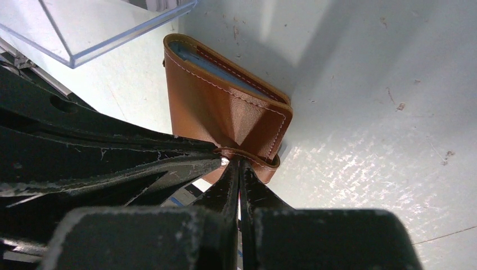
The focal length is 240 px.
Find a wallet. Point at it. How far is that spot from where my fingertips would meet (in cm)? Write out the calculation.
Where the fingertips would meet: pixel (239, 164), depth ≈ 14.9 cm
Wallet: pixel (232, 112), depth ≈ 12.3 cm
Forward = object depth - fingertip depth = 12.3 - 14.9 = -2.6 cm
Right of the fingertips ≈ -0.3 cm
Down from the fingertips ≈ -2.9 cm
Total distance = √(forward² + right² + down²) = √((-2.6)² + (-0.3)² + (-2.9)²) = 3.9 cm
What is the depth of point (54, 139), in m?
0.078
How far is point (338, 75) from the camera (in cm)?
9.5
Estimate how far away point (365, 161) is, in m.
0.113
